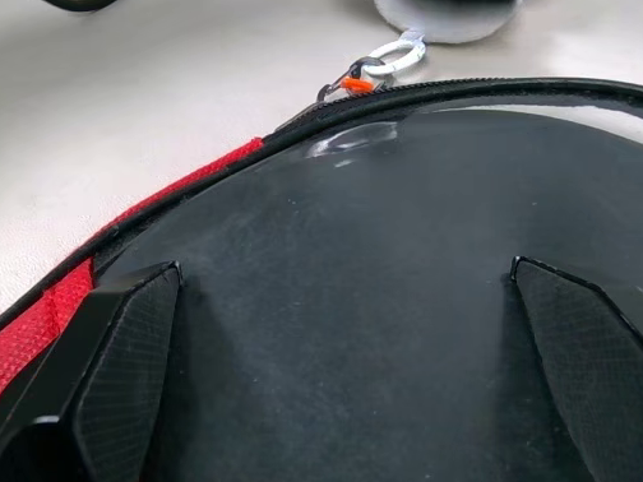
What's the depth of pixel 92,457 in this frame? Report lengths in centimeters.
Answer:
6.1 centimeters.
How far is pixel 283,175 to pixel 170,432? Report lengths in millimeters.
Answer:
62 millimeters.
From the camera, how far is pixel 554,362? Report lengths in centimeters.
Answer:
8.9 centimeters.
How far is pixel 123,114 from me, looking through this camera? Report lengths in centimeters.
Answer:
15.9 centimeters.
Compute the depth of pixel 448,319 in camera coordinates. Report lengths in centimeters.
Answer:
10.1 centimeters.
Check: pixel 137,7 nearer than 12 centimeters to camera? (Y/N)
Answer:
N.
